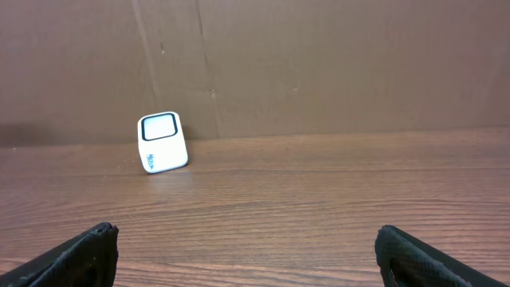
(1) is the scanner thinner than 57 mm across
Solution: no
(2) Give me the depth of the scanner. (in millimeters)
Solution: Maybe 514 mm.
